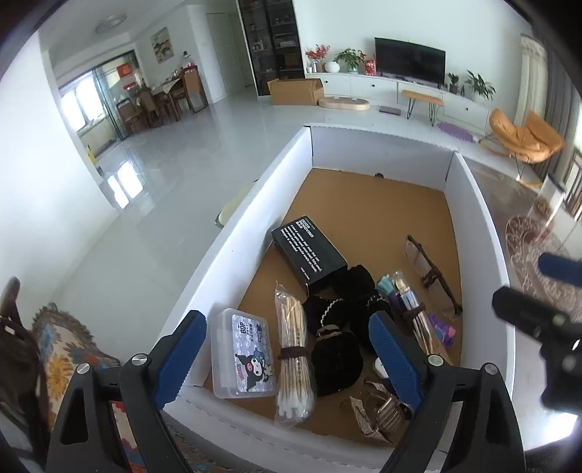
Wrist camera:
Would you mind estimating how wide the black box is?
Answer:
Around 5.4 centimetres
